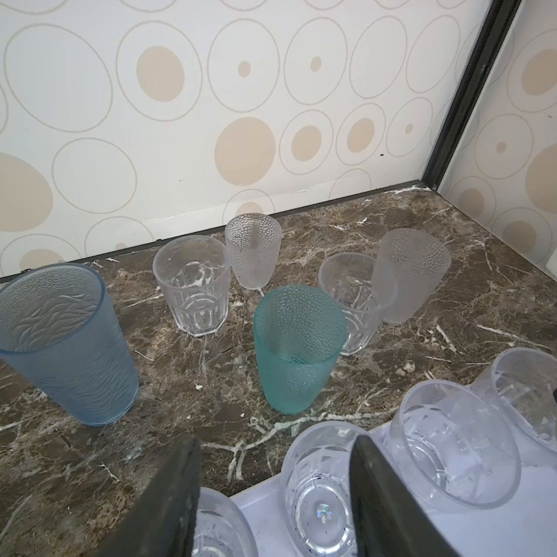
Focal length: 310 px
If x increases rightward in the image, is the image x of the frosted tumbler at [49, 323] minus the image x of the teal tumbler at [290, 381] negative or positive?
negative

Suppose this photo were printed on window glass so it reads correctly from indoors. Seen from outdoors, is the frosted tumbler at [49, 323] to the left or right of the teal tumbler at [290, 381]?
right

